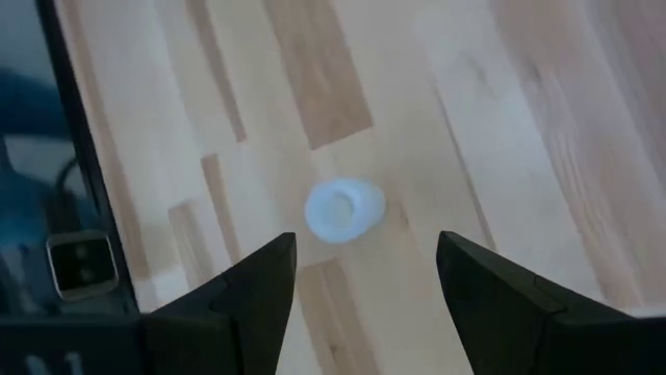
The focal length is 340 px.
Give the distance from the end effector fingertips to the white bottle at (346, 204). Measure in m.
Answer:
about 0.054 meters
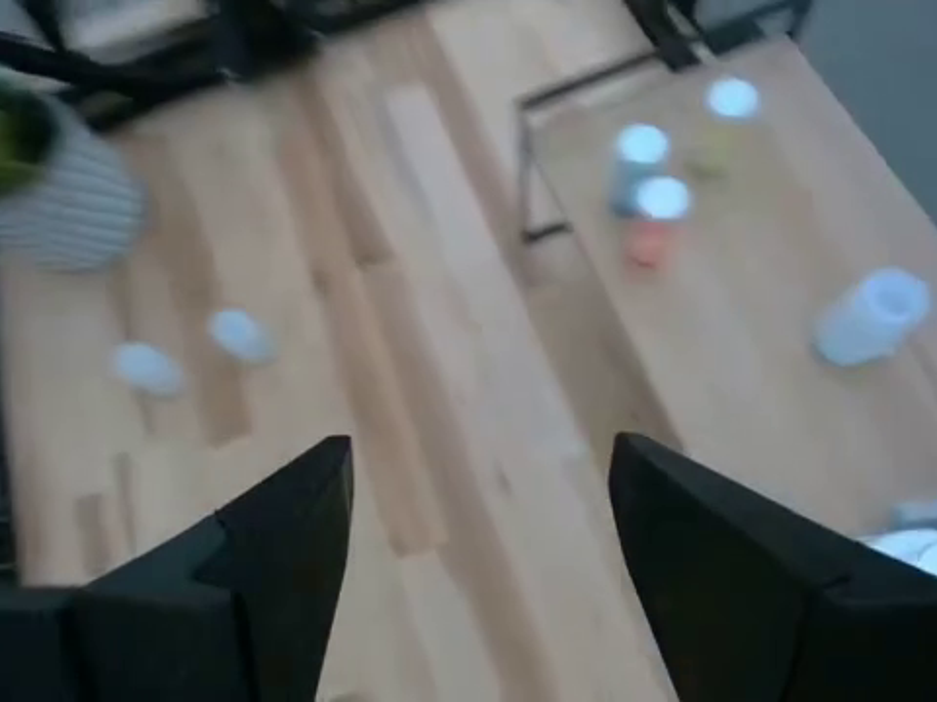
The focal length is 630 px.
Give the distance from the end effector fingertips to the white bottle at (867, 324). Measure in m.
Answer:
about 0.299 meters
